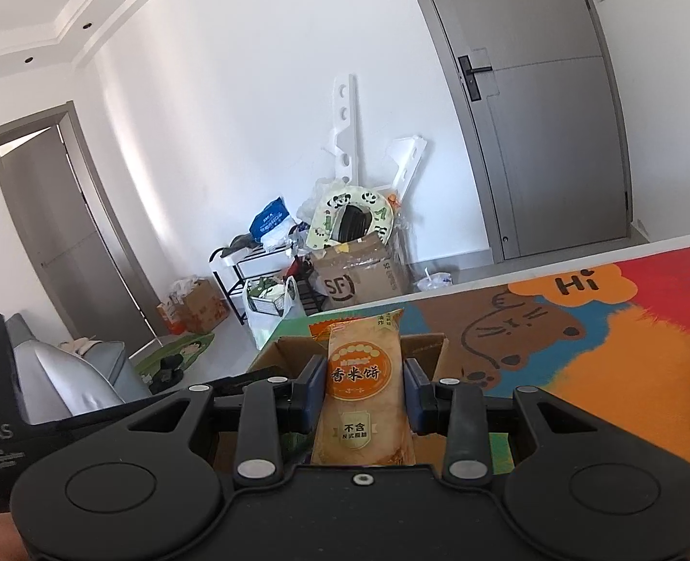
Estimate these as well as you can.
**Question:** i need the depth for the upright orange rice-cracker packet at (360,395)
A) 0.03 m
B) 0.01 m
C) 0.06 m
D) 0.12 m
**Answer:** D

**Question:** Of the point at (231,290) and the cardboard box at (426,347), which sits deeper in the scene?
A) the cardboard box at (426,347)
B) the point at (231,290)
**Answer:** B

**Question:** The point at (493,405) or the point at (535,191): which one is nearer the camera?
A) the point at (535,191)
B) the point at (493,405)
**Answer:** B

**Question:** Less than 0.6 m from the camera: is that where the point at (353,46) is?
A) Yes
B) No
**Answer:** B

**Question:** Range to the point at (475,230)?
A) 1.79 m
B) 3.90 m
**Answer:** A

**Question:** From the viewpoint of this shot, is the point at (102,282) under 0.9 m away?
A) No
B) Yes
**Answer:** A

